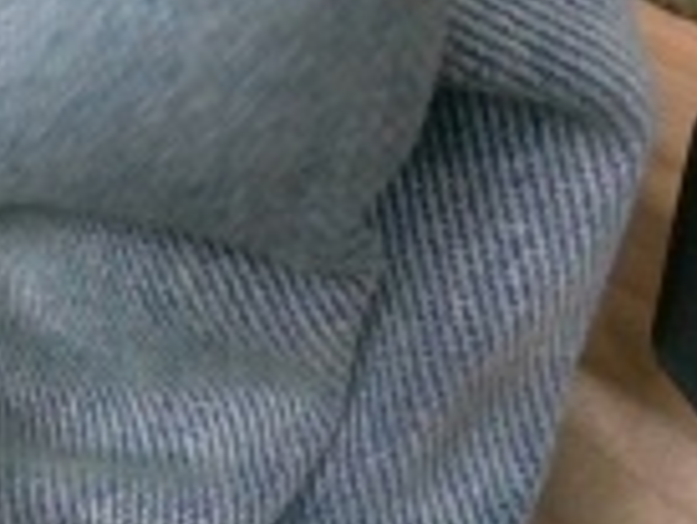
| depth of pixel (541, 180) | 8.0 cm. |
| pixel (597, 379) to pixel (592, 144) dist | 5.0 cm. |
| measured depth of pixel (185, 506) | 8.2 cm. |
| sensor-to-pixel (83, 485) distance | 8.3 cm. |
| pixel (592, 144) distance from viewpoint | 8.0 cm. |
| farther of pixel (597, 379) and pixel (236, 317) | Pixel (597, 379). |
